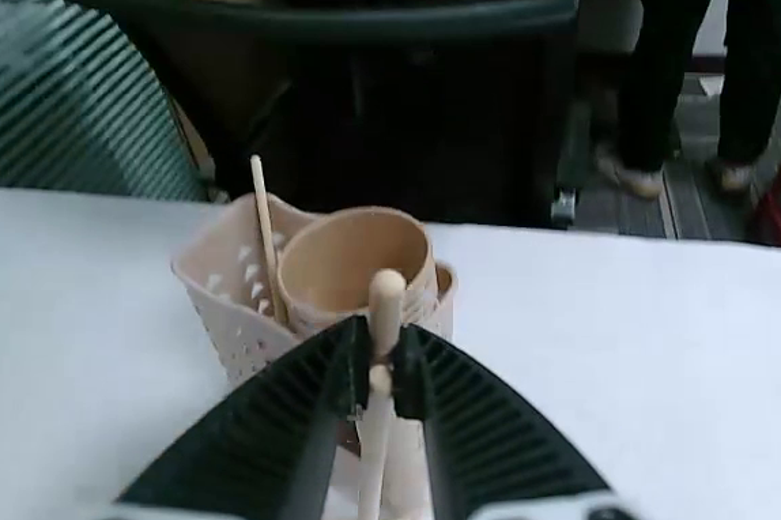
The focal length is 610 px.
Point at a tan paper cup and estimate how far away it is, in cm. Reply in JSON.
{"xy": [329, 263], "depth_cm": 32.9}
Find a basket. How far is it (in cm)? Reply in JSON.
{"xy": [221, 267], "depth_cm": 36.2}
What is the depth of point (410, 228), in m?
0.316
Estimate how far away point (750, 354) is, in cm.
44.8
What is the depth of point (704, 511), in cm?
37.0
